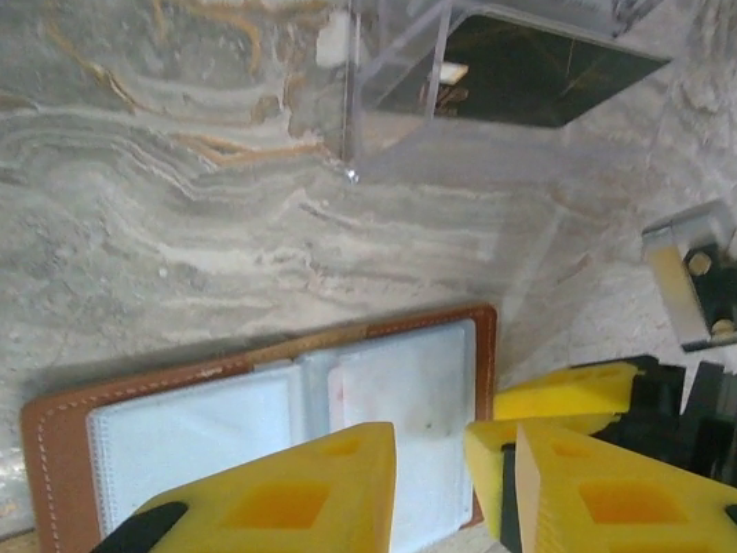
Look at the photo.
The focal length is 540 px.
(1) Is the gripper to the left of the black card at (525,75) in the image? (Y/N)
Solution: Y
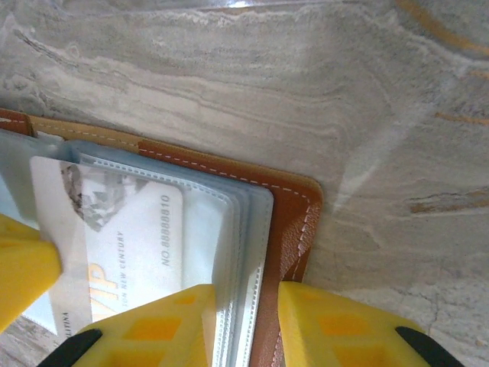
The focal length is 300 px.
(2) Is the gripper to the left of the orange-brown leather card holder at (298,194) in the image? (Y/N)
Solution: Y
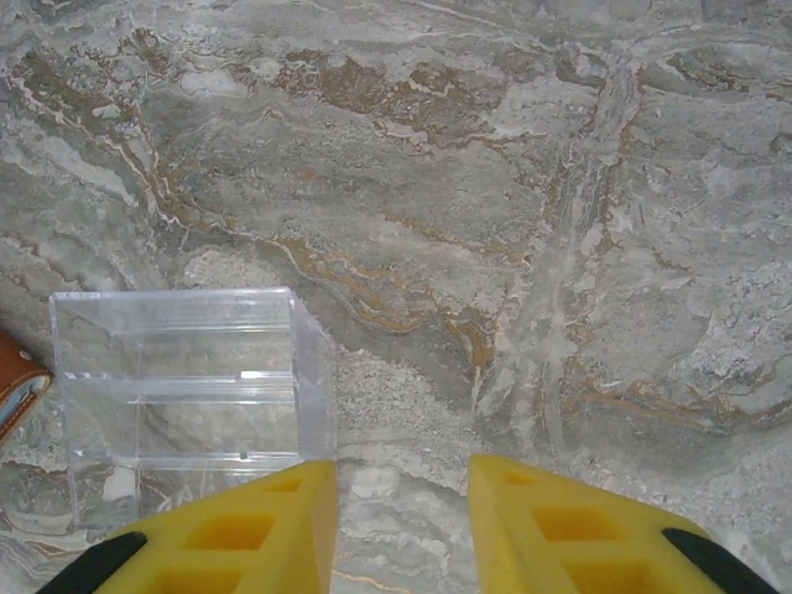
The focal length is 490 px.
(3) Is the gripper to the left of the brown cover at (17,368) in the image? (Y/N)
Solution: N
